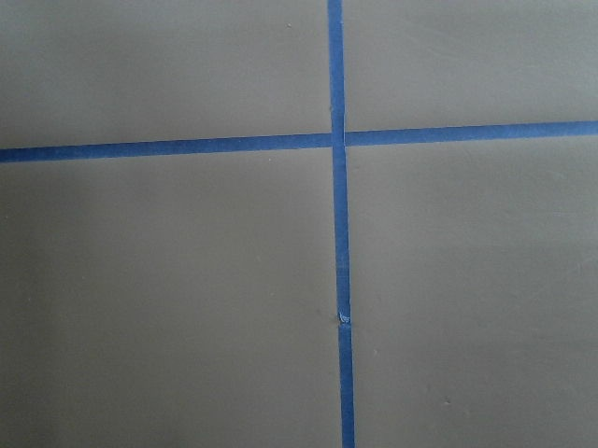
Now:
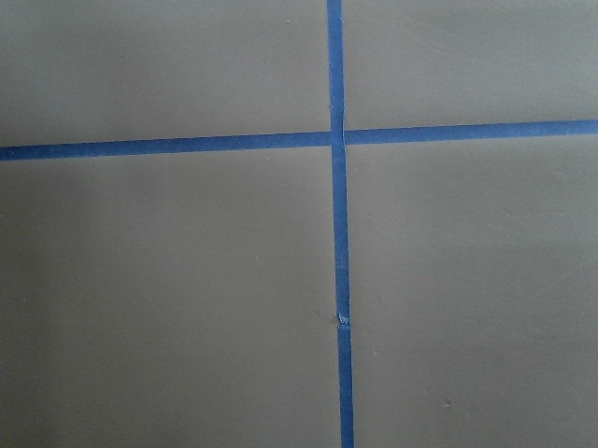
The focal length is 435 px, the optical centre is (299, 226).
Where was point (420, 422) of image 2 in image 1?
[420, 420]
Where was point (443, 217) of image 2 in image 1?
[442, 218]
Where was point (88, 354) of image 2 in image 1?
[92, 353]
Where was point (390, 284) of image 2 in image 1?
[390, 283]
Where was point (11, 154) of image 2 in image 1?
[16, 156]
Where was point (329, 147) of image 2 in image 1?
[330, 149]
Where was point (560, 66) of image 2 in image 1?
[557, 68]
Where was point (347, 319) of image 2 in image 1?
[347, 318]
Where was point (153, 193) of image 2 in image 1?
[156, 194]
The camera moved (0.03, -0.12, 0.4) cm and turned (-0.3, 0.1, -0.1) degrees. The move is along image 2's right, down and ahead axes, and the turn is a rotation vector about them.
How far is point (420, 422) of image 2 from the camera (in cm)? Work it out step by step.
In image 1: (420, 420)
Lens distortion: small
Corrected for the turn = (420, 420) rotated by (0.3, -0.1, 0.1) degrees = (419, 417)
Shift in y = 417 − 422 = -5 px, too small to triangulate
Depth ≈ 33.2 cm
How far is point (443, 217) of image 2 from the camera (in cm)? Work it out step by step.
In image 1: (442, 218)
Lens distortion: small
Corrected for the turn = (442, 218) rotated by (0.3, -0.1, 0.1) degrees = (441, 216)
Shift in x = 441 − 443 = -2 px, too small to triangulate
Depth ≈ 31.2 cm
